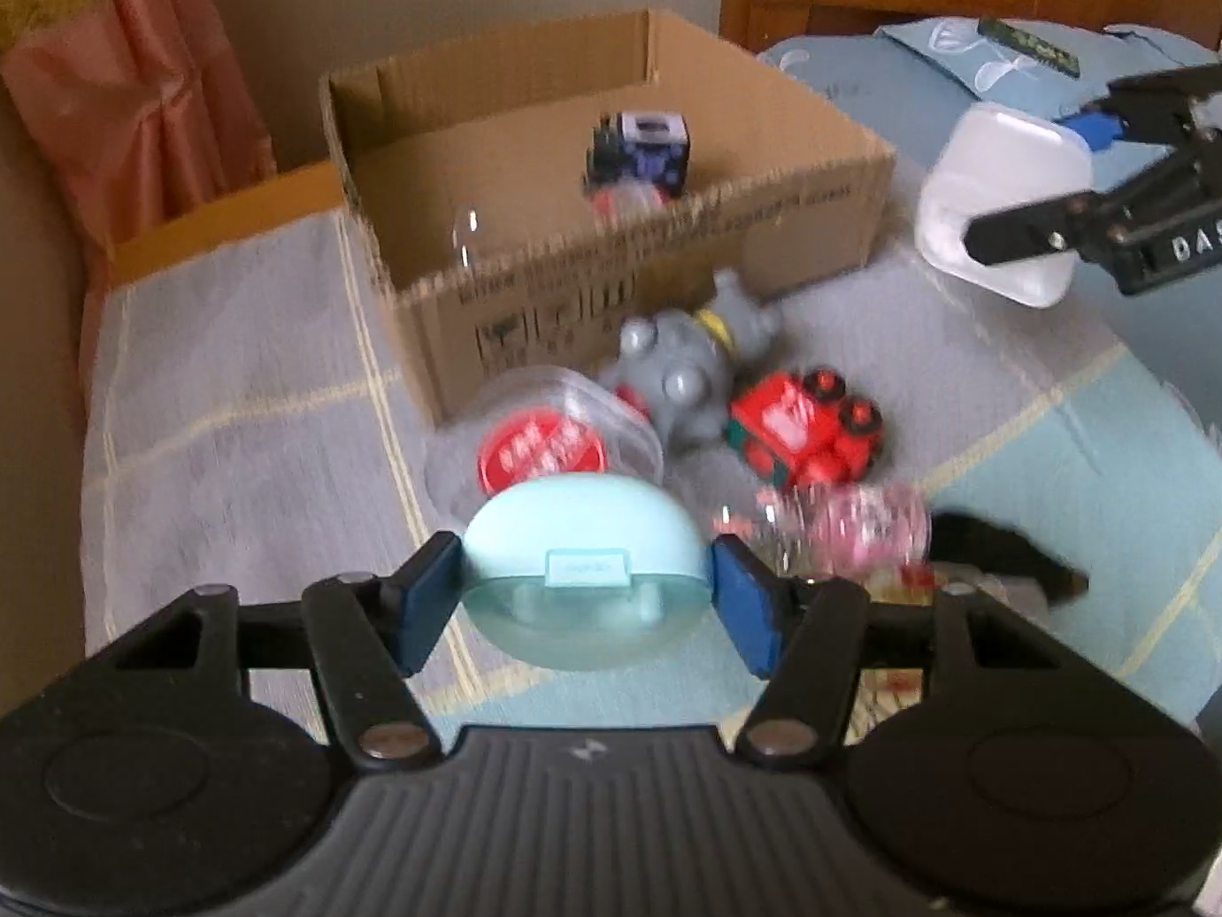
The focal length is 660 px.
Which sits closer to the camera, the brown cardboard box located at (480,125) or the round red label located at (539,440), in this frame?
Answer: round red label
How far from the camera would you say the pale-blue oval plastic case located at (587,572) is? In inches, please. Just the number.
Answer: 4.7
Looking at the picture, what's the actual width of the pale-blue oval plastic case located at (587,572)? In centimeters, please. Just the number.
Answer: 4.8
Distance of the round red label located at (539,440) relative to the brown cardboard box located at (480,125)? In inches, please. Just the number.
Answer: 11.1
